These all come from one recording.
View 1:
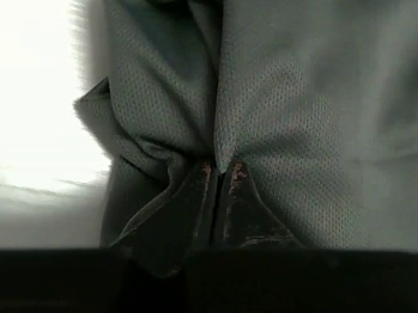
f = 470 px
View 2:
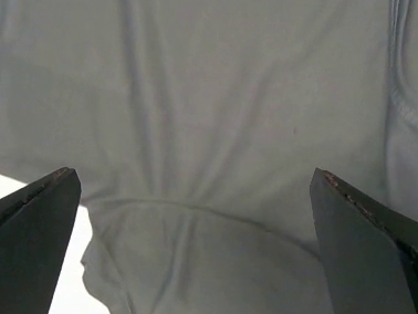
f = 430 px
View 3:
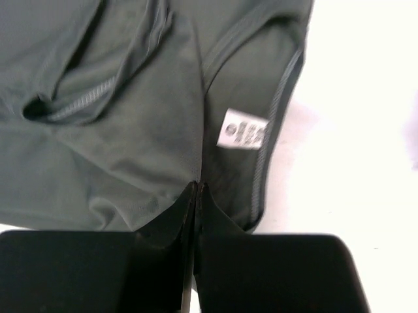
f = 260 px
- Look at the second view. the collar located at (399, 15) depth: 8.9 inches.
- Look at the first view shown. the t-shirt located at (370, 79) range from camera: 7.0 inches.
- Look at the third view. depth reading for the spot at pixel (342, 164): 7.6 inches.
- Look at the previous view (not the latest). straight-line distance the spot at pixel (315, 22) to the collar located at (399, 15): 1.8 inches.
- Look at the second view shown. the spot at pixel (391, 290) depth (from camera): 3.4 inches.
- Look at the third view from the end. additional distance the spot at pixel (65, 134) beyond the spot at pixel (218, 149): 0.9 inches.
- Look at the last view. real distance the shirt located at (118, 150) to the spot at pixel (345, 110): 6.6 inches.
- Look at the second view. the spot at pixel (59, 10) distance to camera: 11.7 inches.
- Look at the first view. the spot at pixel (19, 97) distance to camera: 6.1 inches.
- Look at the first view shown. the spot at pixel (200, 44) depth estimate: 6.1 inches.
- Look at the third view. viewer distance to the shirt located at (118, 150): 7.6 inches.
